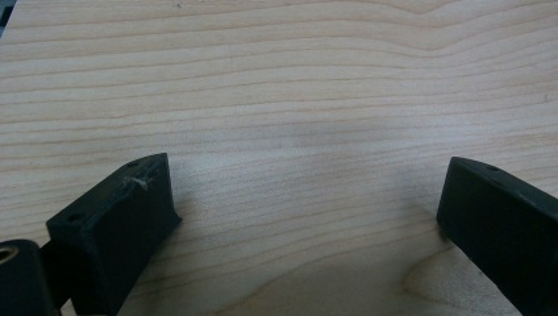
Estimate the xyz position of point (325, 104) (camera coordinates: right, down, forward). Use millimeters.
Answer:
(19, -22, 119)

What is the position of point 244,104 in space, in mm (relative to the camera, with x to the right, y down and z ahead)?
(-15, -22, 119)

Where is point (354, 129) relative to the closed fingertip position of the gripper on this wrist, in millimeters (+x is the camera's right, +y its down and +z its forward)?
(20, -19, 0)

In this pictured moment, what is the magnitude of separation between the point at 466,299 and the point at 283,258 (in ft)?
0.19

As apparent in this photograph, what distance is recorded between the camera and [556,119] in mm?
116

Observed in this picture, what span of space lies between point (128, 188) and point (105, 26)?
110 mm

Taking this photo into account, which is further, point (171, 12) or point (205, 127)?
point (171, 12)

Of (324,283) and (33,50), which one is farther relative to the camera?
(33,50)

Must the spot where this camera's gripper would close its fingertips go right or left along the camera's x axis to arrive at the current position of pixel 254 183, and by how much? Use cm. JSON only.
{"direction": "left", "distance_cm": 1.8}

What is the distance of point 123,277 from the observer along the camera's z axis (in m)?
0.07

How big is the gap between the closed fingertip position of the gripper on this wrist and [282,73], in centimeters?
4.7

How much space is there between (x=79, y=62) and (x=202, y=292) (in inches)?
4.53

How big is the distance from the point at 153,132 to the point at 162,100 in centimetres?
1.5

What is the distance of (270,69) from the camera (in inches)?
4.99

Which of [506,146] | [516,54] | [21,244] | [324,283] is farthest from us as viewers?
[516,54]

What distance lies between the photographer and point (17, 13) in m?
0.14

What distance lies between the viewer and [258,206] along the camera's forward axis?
10.1 centimetres

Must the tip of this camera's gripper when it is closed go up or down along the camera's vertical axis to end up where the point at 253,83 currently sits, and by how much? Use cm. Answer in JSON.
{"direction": "up", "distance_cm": 4.0}

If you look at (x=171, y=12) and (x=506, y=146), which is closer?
(x=506, y=146)

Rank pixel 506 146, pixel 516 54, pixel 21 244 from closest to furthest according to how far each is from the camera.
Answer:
1. pixel 21 244
2. pixel 506 146
3. pixel 516 54

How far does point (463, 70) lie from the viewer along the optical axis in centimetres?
12.7

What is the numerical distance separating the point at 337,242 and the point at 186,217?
0.171ft

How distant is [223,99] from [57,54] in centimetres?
8.3

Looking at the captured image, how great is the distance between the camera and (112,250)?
63 millimetres

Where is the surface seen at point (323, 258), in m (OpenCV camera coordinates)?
(0.014, 0.033, 0.093)

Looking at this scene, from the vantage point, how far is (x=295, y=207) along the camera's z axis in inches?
3.95

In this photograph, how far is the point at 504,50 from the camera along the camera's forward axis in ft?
0.43
